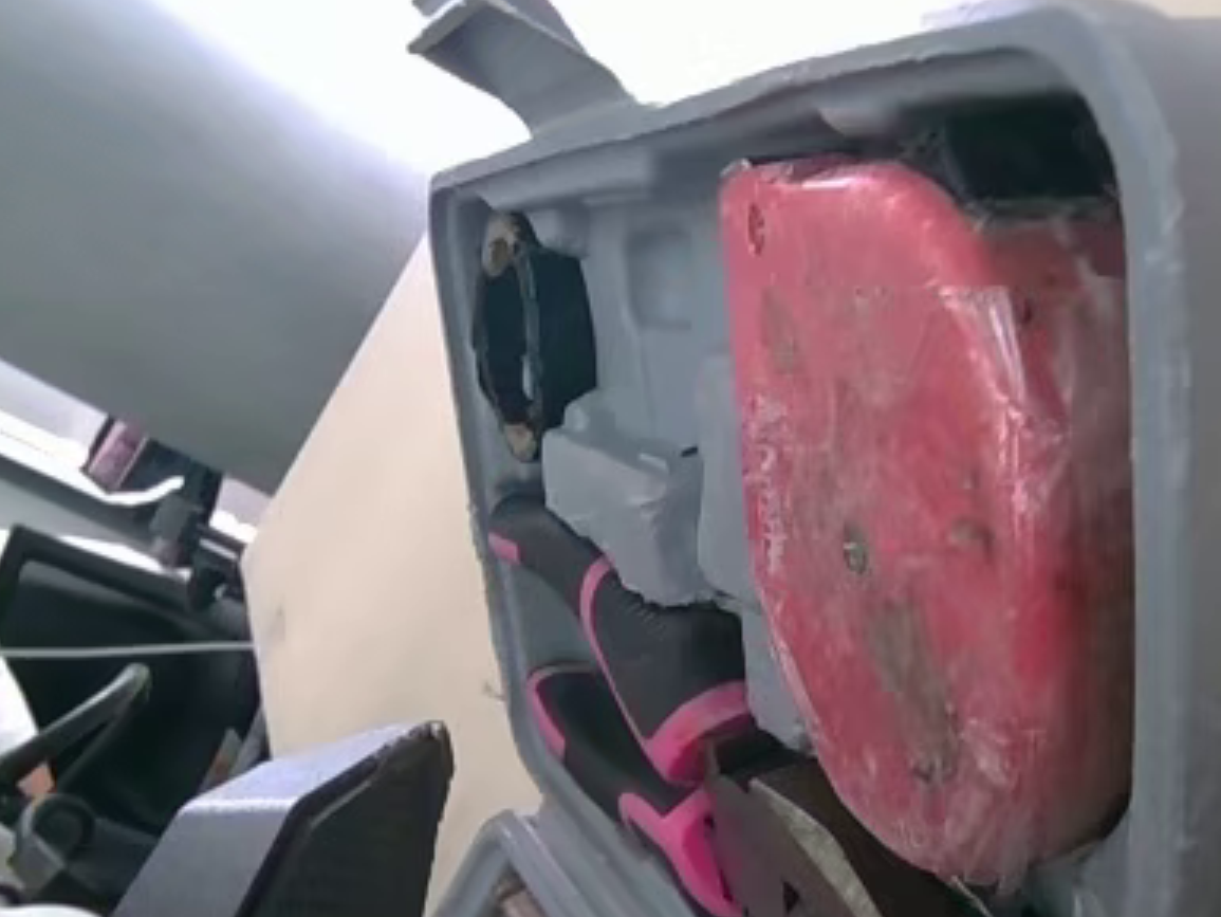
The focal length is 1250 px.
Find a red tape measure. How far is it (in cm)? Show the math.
Location: (918, 480)
Edges: (918, 174), (954, 880)
Span in the image = √((954 − 918)² + (880 − 174)²) = 707 px
Actual span ≈ 5.3 cm
Distance = focal length × actual span ÷ span in the image = 1250 × 5.3 ÷ 707 = 9.4 cm
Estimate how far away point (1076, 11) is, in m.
0.070
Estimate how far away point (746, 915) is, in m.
0.168
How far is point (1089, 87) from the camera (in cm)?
7.0
